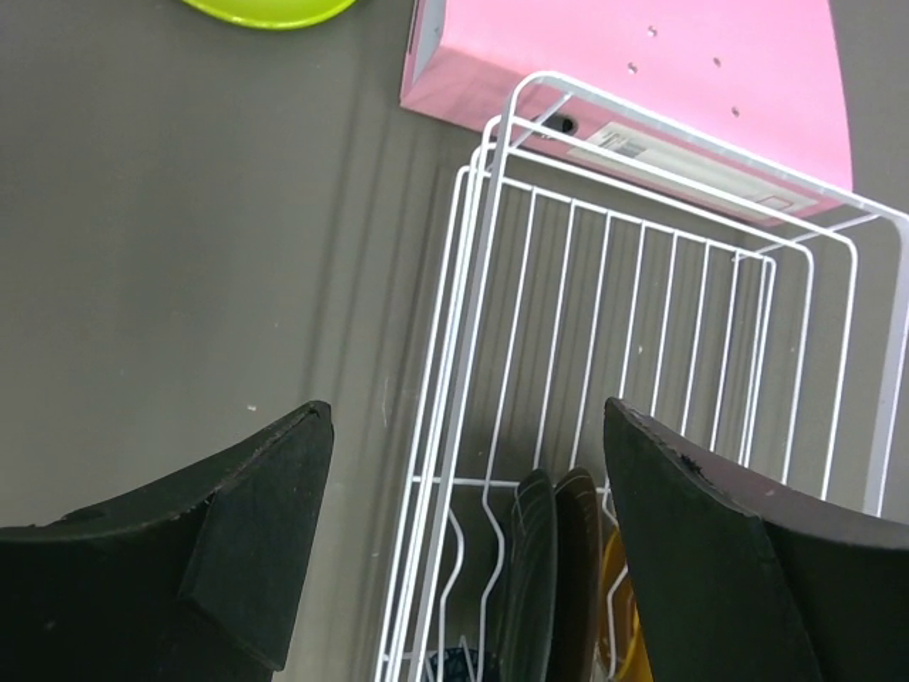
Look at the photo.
[INFO] the pink box seen at (x=743, y=71) approach depth from the gripper tips: 29 cm
[INFO] Euclidean distance to the rack seen at (x=683, y=309) from fingertips: 33 cm
[INFO] left/right shift for the white label seen at (x=617, y=138): 9 cm to the right
[INFO] fingertip-to-pink box seen at (x=743, y=71) lateral offset: 18 cm to the right
[INFO] end effector approach distance the white label seen at (x=617, y=138): 24 cm
